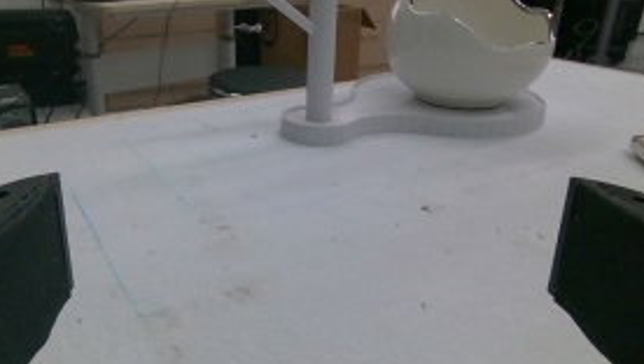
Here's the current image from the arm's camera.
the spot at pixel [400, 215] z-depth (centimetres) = 29
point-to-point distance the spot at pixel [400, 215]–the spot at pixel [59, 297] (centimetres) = 22
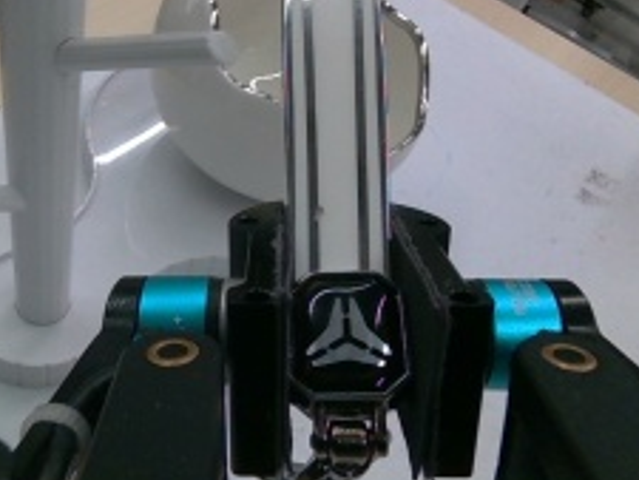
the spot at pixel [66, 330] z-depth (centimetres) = 23
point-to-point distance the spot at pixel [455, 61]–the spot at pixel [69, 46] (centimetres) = 41
